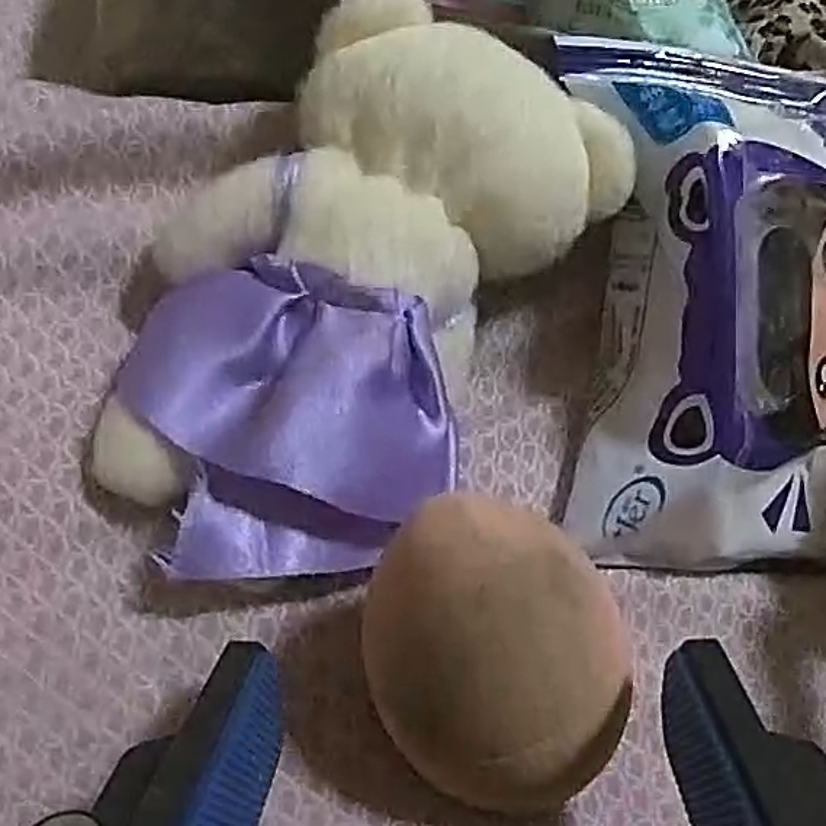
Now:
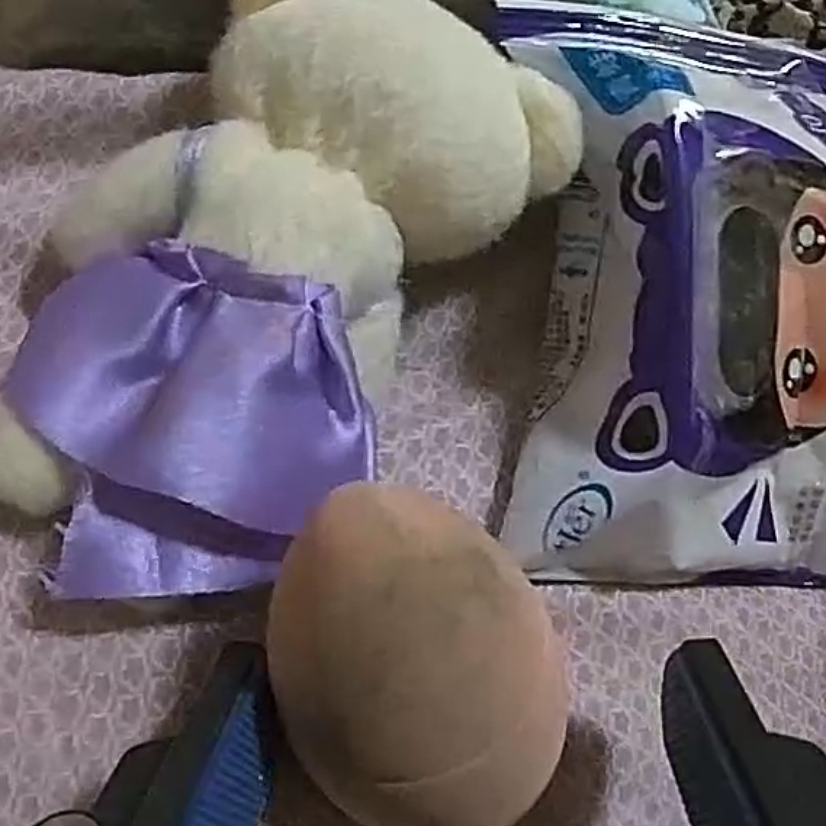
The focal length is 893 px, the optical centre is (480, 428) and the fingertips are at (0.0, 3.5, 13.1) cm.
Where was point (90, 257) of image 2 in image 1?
[192, 271]
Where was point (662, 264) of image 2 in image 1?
[707, 280]
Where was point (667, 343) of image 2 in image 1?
[712, 350]
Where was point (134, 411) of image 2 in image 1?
[245, 409]
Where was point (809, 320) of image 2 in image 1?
out of view
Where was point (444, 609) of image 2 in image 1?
[526, 604]
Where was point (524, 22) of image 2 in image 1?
[580, 58]
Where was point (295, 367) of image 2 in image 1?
[392, 370]
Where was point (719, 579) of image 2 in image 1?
[758, 567]
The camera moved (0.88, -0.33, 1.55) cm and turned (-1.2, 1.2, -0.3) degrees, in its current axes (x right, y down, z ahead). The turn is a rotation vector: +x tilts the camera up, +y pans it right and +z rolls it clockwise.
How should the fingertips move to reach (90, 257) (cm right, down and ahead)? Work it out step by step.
Match in image 1: (192, 271)
Lens distortion: too large to triangulate
Depth by eye: about 12.6 cm
Right of the camera: about -6.0 cm
Down from the camera: about -2.6 cm
From the fingertips = (right, down, depth) - fingertips = (-6.0, -2.6, 12.6) - (0.0, 3.5, 13.1) = (-6.0, -6.1, -0.5) cm
Would the fingertips close on that exact spot? no
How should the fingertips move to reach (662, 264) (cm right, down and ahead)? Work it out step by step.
Match in image 1: (707, 280)
Lens distortion: too large to triangulate
Depth by eye: about 14.0 cm
Right of the camera = (x - centre x) * depth / focal length = (662 - 480) * 14.0 / 893 = 2.9 cm
Down from the camera = (y - centre y) * depth / focal length = (264 - 428) * 14.0 / 893 = -2.6 cm
From the fingertips = (right, down, depth) - fingertips = (2.9, -2.6, 14.0) - (0.0, 3.5, 13.1) = (2.9, -6.1, 0.9) cm
Would the fingertips close on that exact spot? no
